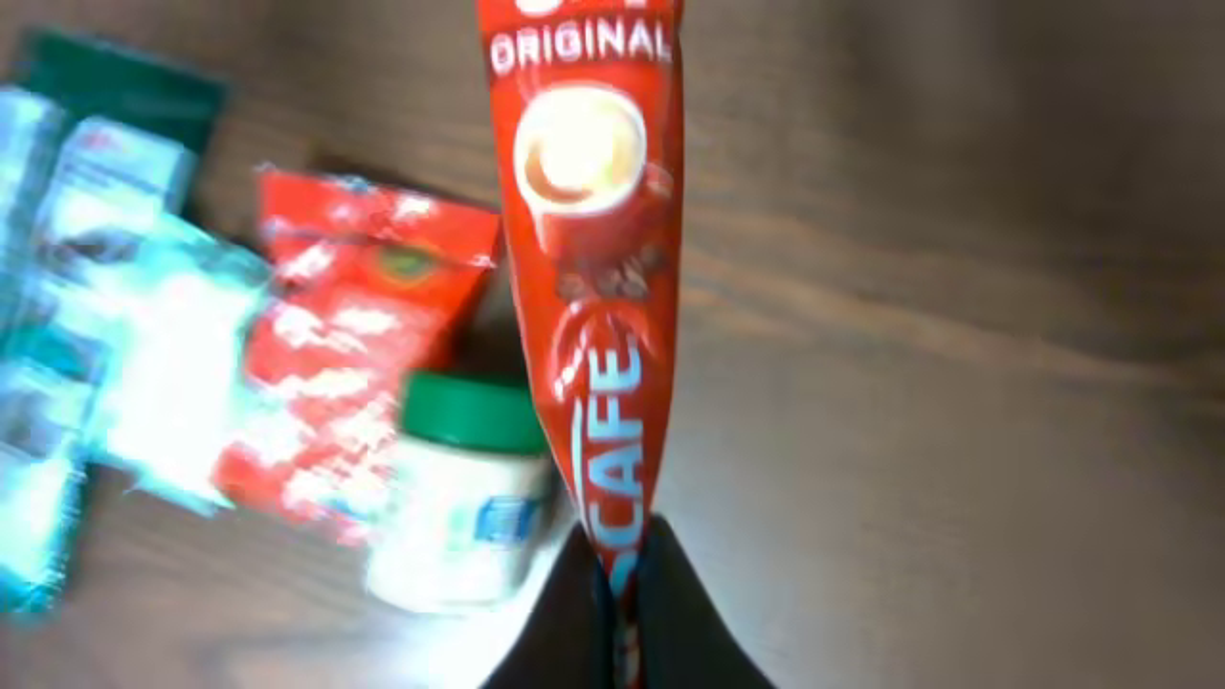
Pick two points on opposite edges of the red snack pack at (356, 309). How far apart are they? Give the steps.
Physical span ~ 15.5 cm
Edge pixels: (309, 519), (383, 189)
Apparent span = sqrt((383 - 309)**2 + (519 - 189)**2) = 338 px
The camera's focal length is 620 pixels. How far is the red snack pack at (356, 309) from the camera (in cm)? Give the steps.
Depth = focal length * physical span / apparent span = 620 * 15.5 / 338 = 28.4 cm
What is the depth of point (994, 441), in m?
0.254
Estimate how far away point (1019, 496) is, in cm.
25.2
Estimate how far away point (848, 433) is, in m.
0.264
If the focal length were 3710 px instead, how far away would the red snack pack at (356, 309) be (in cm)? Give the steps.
Depth = focal length * physical span / apparent span = 3710 * 15.5 / 338 = 170.1 cm
